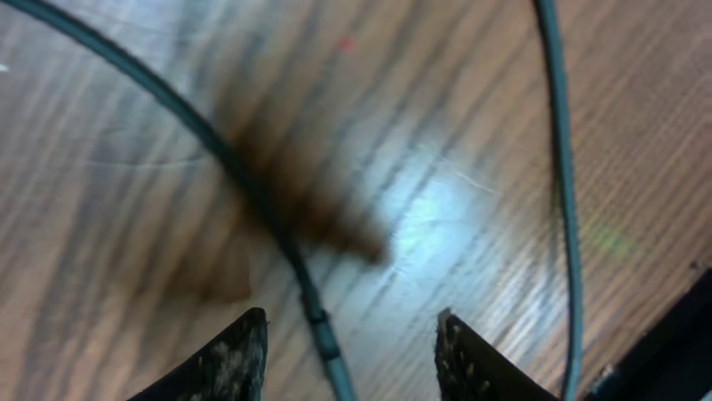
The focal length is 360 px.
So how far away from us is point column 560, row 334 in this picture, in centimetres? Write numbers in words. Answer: fourteen centimetres
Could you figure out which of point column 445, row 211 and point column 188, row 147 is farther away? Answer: point column 445, row 211
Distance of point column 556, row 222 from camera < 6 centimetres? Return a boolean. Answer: false
